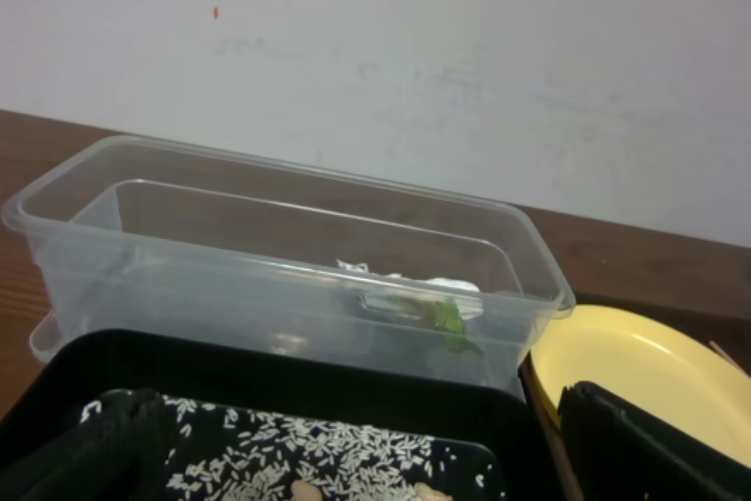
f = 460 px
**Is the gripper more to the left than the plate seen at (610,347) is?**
Yes

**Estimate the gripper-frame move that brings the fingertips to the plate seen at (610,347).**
0.209 m to the right, 0.172 m down, 0.237 m forward

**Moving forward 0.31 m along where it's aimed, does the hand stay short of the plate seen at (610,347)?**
No

